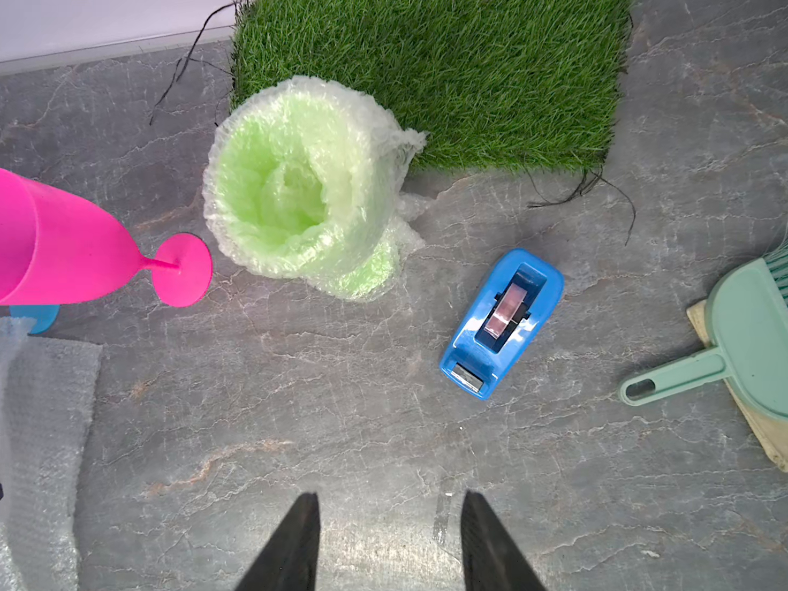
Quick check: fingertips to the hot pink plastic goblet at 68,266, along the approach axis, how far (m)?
0.167 meters
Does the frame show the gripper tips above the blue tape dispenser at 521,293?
no
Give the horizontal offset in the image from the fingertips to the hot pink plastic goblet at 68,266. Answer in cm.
21.8 centimeters left
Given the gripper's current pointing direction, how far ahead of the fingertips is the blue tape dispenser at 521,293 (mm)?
190 millimeters
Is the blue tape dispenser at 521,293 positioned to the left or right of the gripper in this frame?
right
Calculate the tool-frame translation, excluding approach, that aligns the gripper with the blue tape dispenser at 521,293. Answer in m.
0.100 meters right, 0.022 meters down
